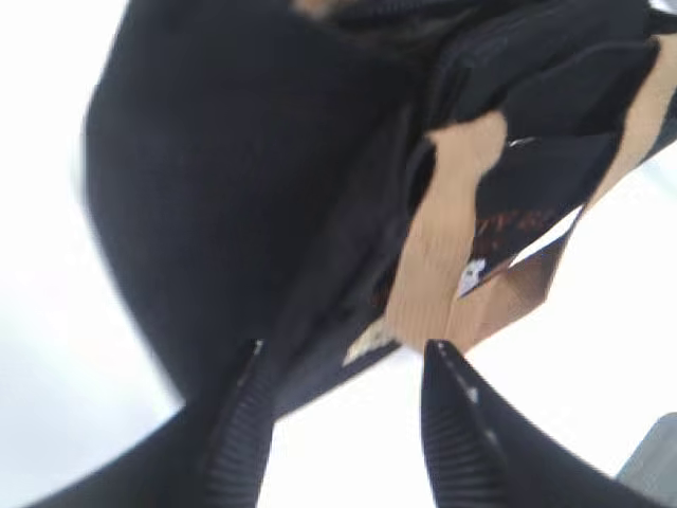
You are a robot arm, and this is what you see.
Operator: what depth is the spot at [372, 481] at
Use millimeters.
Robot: About 217 millimeters.
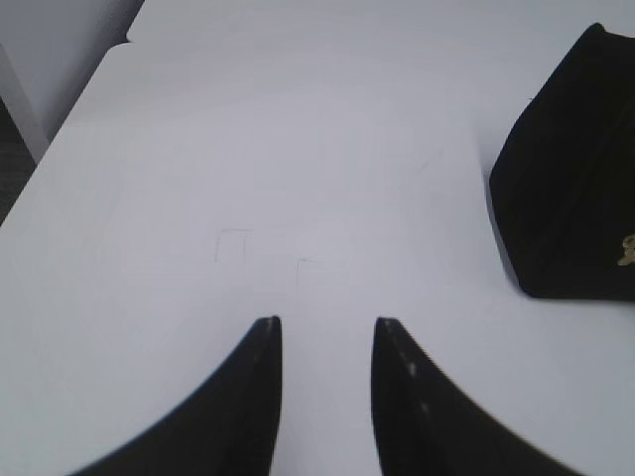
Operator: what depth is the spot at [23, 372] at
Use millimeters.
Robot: About 329 millimeters.
